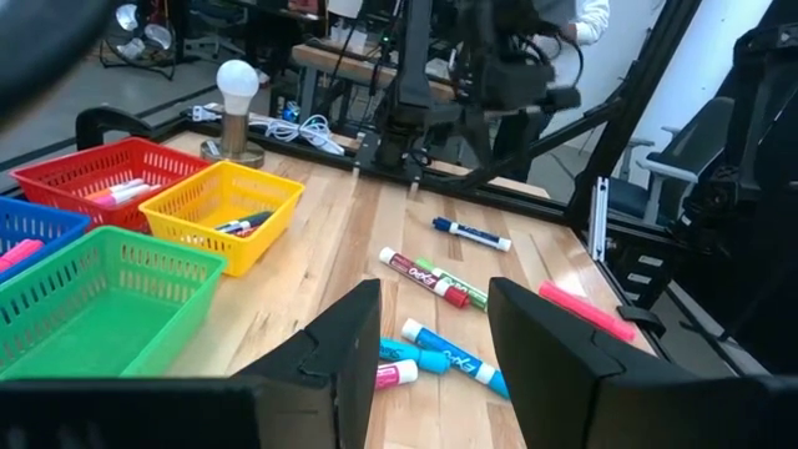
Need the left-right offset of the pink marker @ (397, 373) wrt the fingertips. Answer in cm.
Close to 1.5 cm to the left.
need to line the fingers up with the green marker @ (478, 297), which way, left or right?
Right, no doubt.
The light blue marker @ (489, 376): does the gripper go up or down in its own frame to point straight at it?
Move the gripper down.
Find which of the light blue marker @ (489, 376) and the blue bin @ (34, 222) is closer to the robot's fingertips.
The light blue marker is nearer.
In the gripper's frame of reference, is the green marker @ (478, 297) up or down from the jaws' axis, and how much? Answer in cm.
Move the gripper 17.9 cm down.
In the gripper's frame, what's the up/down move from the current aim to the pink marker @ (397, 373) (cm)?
17.5 cm down in the tool frame.
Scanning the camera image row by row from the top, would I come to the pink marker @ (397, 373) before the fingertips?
No.
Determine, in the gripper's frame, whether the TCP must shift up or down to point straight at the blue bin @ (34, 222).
Shift down.
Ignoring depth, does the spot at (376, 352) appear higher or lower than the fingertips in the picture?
In the picture, the spot at (376, 352) appears lower than the fingertips.
